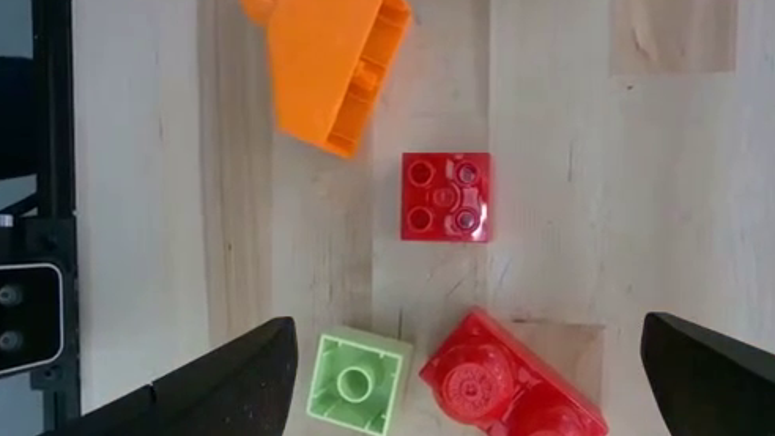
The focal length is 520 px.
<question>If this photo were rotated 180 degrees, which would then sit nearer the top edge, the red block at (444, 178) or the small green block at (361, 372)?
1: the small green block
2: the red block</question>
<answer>1</answer>
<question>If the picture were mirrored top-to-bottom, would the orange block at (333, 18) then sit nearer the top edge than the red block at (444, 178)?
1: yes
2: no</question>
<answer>2</answer>
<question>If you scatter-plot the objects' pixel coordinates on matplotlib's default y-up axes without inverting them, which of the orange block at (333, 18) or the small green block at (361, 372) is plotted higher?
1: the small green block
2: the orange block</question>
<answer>1</answer>
